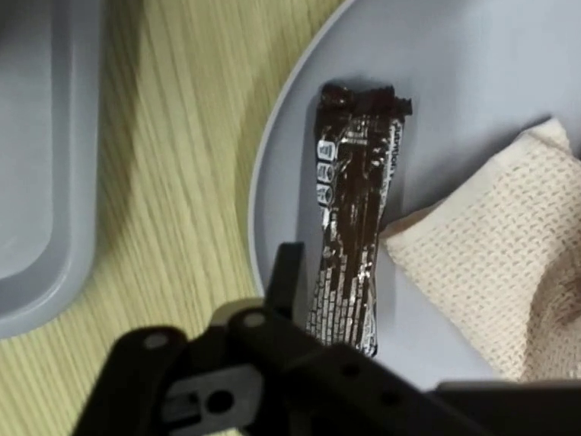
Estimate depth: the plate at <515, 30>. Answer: approx. 207 millimeters
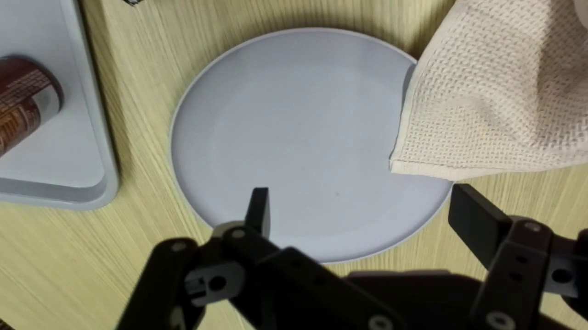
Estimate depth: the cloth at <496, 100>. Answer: approx. 231 millimeters
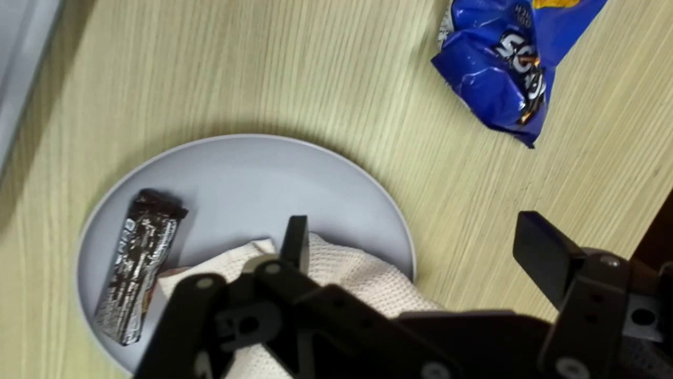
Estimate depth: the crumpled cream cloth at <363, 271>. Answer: approx. 308 millimeters
